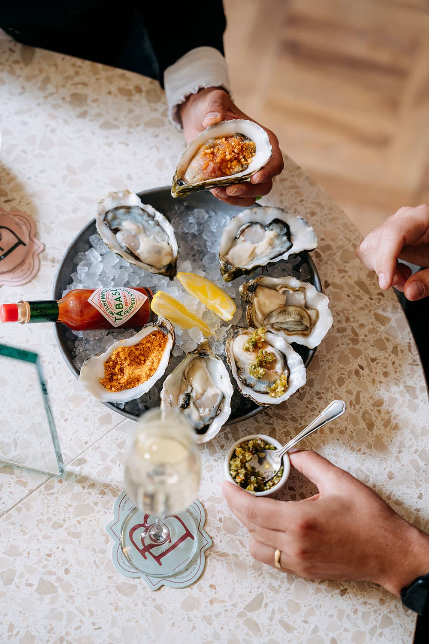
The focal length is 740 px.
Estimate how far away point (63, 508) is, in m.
0.68
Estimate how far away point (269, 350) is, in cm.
70.8
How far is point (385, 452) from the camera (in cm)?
71.3
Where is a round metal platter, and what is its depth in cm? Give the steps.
Position in the image: (168, 209)
Edge pixels: (61, 259), (320, 290)
Span in the image = sqrt((320 - 61)^2 + (290 - 259)^2) = 261 px
True span ≈ 26.5 cm
Distance = focal length * true span / span in the image = 740 * 26.5 / 261 = 75.1 cm
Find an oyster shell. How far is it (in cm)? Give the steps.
Position in the image: (217, 154)
Edge pixels: (171, 186), (266, 132)
Span in the image = sqrt((266 - 171)^2 + (186 - 132)^2) = 109 px
True span ≈ 10.9 cm
Distance = focal length * true span / span in the image = 740 * 10.9 / 109 = 74.0 cm
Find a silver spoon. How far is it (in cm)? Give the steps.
Position in the image: (276, 456)
Edge pixels: (256, 471), (344, 402)
Span in the image = sqrt((344 - 256)^2 + (471 - 402)^2) = 112 px
True span ≈ 10.2 cm
Distance = focal length * true span / span in the image = 740 * 10.2 / 112 = 67.4 cm
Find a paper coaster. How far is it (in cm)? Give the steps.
Position in the image: (141, 520)
Edge pixels: (106, 527), (205, 560)
Span in the image = sqrt((205 - 106)^2 + (560 - 527)^2) = 104 px
True span ≈ 9.4 cm
Distance = focal length * true span / span in the image = 740 * 9.4 / 104 = 66.9 cm
